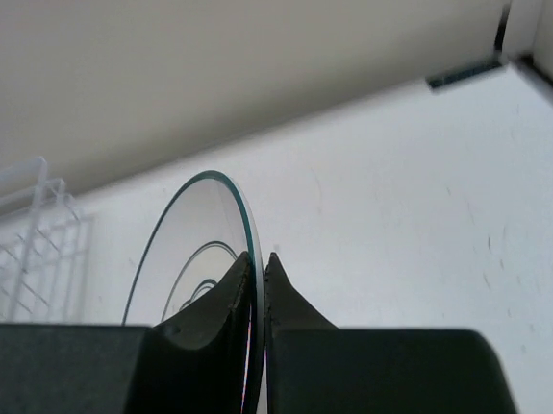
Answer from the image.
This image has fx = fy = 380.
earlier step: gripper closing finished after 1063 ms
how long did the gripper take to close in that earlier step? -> it took 1063 ms to close.
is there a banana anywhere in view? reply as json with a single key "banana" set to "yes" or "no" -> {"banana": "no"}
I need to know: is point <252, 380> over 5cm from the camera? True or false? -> true
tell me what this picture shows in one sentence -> a dark two-fingered gripper is holding a clear round glass-like piece over a white surface, with part of a white wire rack on the left.
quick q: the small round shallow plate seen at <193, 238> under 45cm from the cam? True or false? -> true
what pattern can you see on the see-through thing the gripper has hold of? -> curved concentric rings
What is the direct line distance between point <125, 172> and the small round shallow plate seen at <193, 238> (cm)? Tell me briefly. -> Estimated: 49.3cm.
